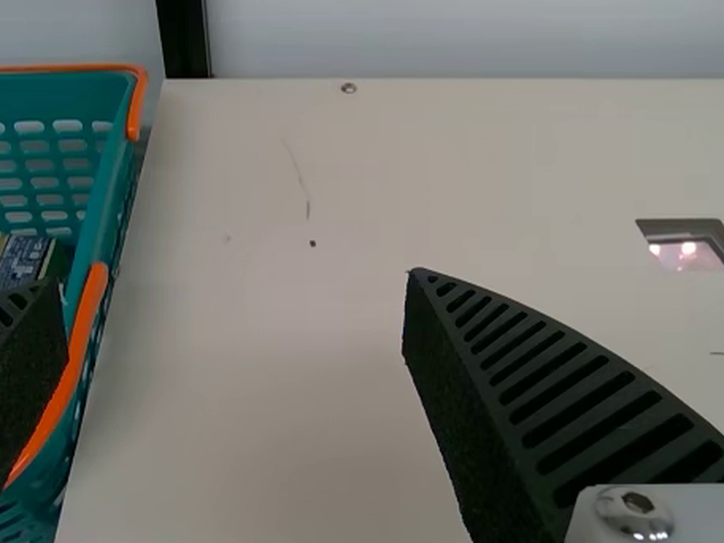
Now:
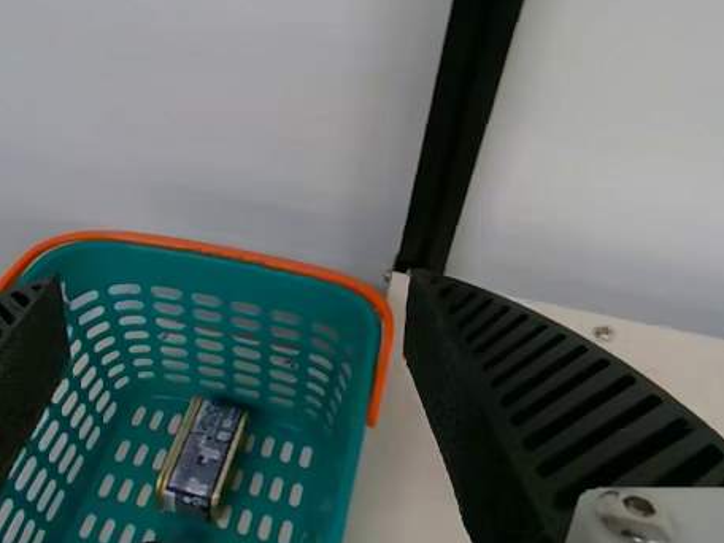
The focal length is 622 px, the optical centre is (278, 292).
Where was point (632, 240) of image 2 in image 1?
[359, 13]
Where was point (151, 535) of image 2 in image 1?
out of view
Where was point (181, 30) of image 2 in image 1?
out of view
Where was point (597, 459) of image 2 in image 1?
on the gripper
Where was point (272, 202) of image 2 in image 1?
[46, 49]
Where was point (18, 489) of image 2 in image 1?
out of view
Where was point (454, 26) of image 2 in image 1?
out of view
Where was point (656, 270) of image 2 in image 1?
[387, 40]
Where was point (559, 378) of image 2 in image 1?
on the gripper
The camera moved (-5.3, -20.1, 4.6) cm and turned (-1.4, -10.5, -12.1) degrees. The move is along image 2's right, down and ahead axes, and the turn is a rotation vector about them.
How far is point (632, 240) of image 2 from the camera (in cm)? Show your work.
In image 1: (359, 13)
Lens distortion: small
Without the rotation = (359, 13) rotated by (1.4, 10.5, 12.1) degrees = (543, 17)
Disparity in y = 17 - 240 = -223 px
Pixels from centre = 17 - 292 = -275 px
Depth = (focal length · move down - pixels from centre · move ahead) / disparity = (622 · (-20.1) - (-275) · 4.6) / (-223) = (-12502.2 - (-1265)) / (-223) = -11237.2 / (-223) = 50.4 cm
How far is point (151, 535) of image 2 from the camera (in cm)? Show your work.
In image 1: out of view, so can't triangulate
Depth ≈ 52.1 cm
